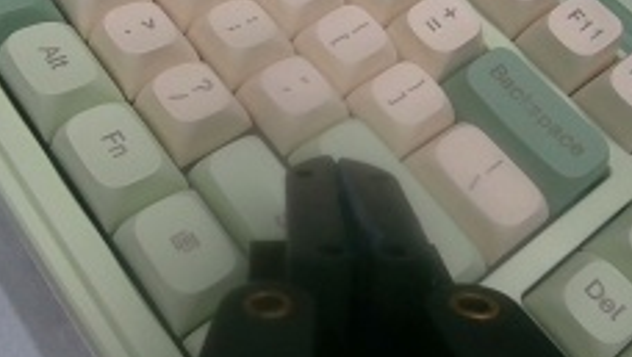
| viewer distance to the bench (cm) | no bench in this image |
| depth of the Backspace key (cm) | 12.7 |
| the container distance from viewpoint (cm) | no container in view |
